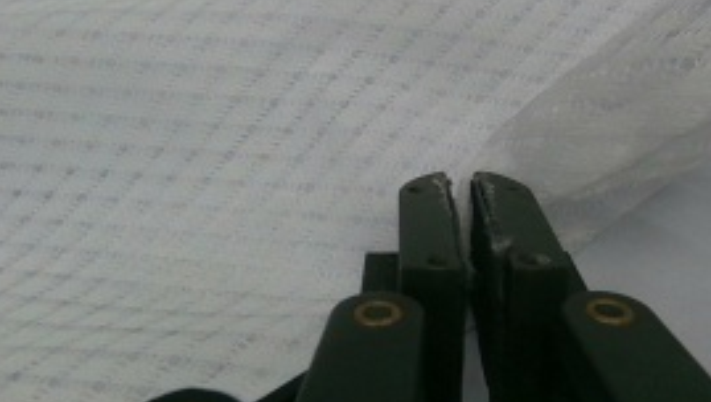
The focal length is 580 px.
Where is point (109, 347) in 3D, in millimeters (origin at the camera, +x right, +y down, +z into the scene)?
(-49, 30, 122)

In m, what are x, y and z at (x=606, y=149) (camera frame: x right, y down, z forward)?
(0.044, -0.009, 0.096)

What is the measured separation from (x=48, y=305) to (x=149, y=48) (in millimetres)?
64

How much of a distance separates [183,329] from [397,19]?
0.271ft

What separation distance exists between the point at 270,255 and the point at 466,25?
0.07m

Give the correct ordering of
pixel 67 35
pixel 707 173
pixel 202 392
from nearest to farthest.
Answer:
pixel 202 392 → pixel 707 173 → pixel 67 35

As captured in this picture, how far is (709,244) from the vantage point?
102mm

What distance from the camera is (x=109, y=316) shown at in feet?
0.41

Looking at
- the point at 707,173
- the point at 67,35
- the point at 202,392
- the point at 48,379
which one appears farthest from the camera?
the point at 67,35

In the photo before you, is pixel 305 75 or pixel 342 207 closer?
pixel 342 207

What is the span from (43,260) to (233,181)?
0.05m

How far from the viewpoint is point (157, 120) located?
141 mm

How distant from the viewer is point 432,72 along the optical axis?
13.1 centimetres

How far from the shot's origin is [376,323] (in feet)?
0.22

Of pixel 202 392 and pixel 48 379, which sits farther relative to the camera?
pixel 48 379

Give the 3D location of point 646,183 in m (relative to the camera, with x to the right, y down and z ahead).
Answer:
(0.050, -0.003, 0.094)

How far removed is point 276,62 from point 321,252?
0.176 feet

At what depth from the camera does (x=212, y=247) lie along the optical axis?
0.13 meters

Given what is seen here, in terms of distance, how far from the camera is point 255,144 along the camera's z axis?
0.439 ft

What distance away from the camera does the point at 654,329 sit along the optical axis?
0.06 m

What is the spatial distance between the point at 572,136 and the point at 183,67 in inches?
3.71

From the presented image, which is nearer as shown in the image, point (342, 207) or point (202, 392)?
point (202, 392)

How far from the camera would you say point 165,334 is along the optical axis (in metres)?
0.11
